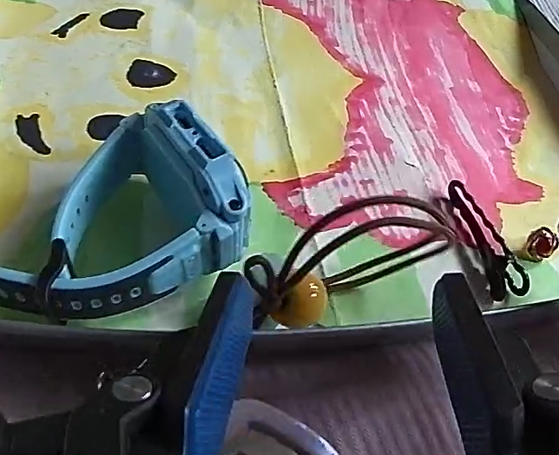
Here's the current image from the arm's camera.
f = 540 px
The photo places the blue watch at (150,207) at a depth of 18.3 cm.
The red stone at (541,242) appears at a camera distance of 20.3 cm.
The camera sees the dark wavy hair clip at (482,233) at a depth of 20.0 cm.
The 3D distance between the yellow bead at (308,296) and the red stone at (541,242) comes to 11.0 cm.
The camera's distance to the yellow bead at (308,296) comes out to 15.8 cm.
